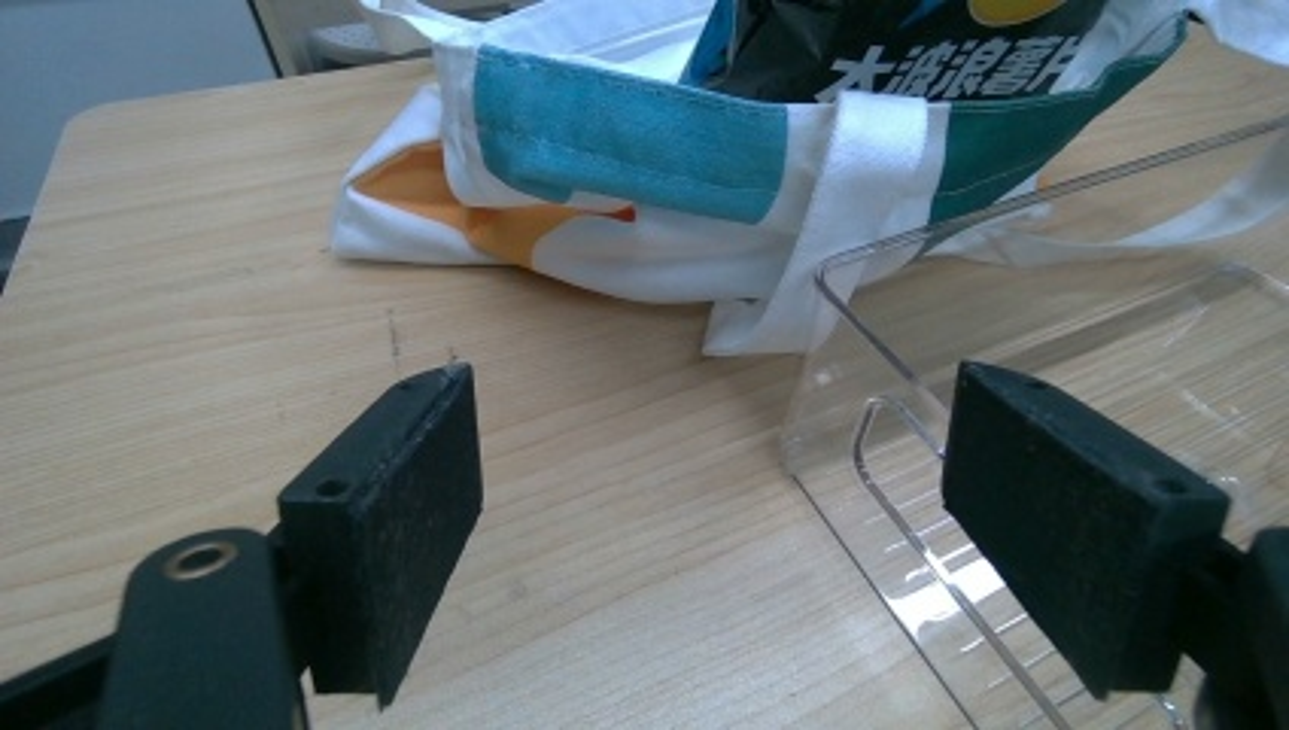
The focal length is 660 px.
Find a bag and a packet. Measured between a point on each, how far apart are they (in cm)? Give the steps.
Bag: pixel (664, 190), depth ≈ 18.5 cm
Packet: pixel (785, 50), depth ≈ 19.9 cm
Offset in the image plane ≈ 5.9 cm
Depth offset = 19.9 - 18.5 = 1.4 cm
Straight-line distance = √(offset in the image plane² + depth offset²) = √(5.9² + 1.4²) = 6.1 cm
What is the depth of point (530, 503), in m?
0.211
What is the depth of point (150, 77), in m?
1.132
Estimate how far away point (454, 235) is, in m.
0.283
